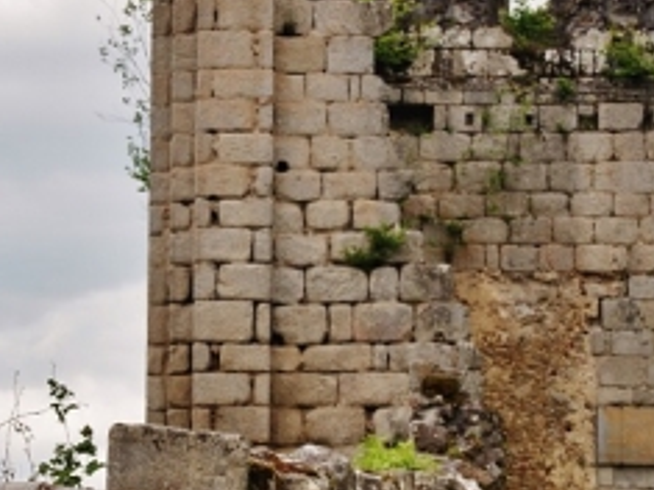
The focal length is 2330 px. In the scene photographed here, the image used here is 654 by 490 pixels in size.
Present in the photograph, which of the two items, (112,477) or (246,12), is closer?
(112,477)

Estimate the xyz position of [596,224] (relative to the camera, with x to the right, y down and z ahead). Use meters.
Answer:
(2.35, -0.19, 20.58)

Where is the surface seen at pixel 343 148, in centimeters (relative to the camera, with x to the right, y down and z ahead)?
(14, -83, 2025)

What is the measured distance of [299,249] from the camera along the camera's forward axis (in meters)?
20.1

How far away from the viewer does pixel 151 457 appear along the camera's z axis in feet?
26.8

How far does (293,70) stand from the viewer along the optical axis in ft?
66.7

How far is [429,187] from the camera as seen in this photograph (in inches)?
806

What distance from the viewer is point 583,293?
2052 centimetres

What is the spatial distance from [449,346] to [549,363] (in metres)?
0.97

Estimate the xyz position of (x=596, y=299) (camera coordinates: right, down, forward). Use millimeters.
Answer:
(2340, 469, 20518)

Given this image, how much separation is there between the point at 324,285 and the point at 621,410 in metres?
2.80

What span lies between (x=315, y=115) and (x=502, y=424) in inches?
122

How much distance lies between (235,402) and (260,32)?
3.21 m

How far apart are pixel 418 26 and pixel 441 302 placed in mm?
2496

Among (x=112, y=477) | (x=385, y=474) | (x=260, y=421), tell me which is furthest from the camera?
(x=260, y=421)

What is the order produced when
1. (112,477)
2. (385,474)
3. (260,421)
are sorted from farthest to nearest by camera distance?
(260,421) → (385,474) → (112,477)

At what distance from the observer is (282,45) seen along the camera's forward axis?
801 inches

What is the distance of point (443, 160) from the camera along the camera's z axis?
807 inches

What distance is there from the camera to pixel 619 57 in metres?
20.7

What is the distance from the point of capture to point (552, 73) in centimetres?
2071

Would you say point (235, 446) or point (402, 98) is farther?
point (402, 98)

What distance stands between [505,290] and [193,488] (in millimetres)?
12463

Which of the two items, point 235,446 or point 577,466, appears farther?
point 577,466
